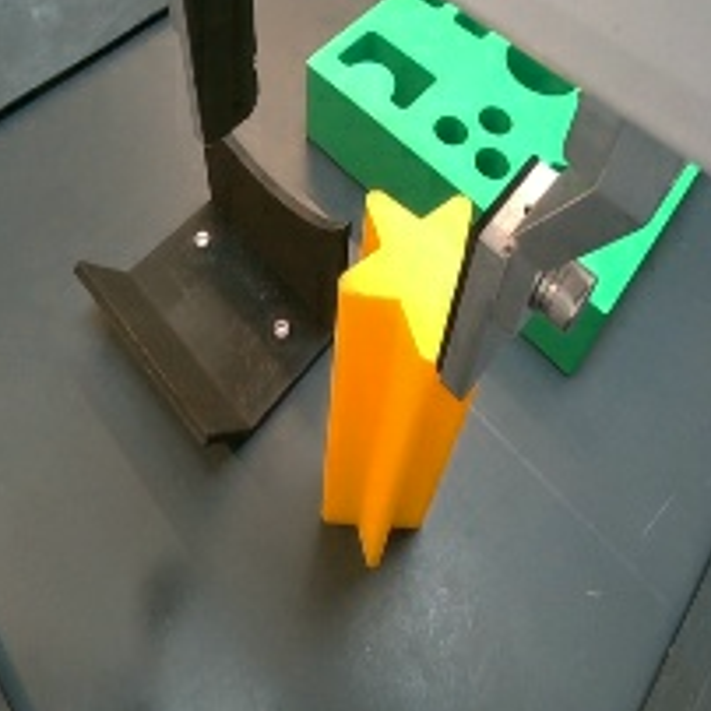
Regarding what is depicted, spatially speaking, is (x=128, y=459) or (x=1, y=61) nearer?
(x=128, y=459)

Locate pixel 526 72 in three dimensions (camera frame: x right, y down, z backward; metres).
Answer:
(0.130, -0.163, -0.425)

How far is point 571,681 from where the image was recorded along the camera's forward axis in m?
0.274

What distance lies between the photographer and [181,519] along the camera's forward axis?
28.7 cm

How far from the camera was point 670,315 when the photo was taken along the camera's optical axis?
1.219ft

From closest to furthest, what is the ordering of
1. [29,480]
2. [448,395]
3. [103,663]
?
1. [448,395]
2. [103,663]
3. [29,480]

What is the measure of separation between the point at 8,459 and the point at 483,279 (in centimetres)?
28.2

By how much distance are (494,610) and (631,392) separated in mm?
139

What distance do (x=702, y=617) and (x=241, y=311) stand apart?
0.268 meters

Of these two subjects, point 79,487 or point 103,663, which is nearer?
point 103,663

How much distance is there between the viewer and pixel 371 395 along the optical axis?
8.17 inches

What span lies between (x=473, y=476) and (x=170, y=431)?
17.1cm

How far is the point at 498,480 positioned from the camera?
0.313m

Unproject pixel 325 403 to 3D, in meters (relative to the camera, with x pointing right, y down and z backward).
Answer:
(-0.018, 0.021, -0.323)

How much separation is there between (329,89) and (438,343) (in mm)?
253

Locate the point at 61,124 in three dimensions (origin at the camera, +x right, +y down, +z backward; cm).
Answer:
(-22.8, -13.4, -40.1)

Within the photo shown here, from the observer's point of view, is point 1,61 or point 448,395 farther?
point 1,61

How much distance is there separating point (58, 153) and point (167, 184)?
0.293 ft

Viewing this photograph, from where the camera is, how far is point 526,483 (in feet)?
1.029

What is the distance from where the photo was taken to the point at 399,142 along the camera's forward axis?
1.148 ft

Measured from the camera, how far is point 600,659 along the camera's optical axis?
0.279 metres

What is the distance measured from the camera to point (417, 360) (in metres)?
0.166

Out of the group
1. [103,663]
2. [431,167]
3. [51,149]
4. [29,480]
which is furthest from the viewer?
[51,149]
